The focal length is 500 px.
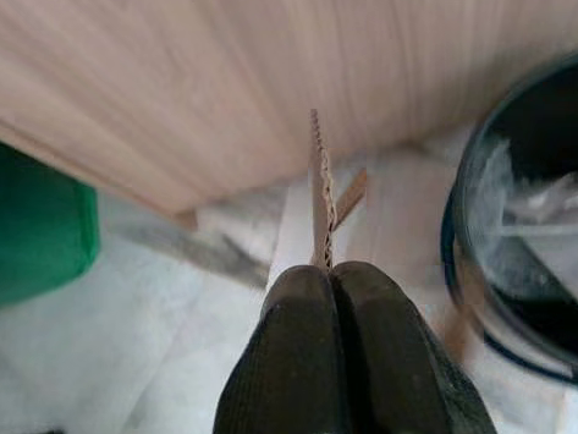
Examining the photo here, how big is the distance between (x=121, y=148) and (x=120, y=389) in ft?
1.527

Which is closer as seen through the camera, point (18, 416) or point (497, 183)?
point (497, 183)

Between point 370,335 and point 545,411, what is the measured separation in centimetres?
65.3

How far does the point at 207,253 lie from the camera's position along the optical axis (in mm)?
793

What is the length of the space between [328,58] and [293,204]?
349 mm

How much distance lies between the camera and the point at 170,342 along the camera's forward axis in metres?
0.778

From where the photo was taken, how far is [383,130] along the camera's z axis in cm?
62.1

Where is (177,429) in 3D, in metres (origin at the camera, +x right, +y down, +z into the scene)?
(-0.169, 0.323, 0.742)

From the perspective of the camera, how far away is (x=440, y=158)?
0.711 metres

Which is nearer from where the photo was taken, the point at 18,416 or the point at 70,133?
the point at 70,133

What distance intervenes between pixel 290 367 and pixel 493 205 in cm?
53.9

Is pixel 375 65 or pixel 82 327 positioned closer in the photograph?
pixel 375 65

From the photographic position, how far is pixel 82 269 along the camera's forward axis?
840 millimetres

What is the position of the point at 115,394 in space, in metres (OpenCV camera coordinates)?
(-0.279, 0.285, 0.788)

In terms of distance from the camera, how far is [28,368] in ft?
2.749

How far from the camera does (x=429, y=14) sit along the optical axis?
421mm

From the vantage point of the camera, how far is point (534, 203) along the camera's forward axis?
55.7 cm
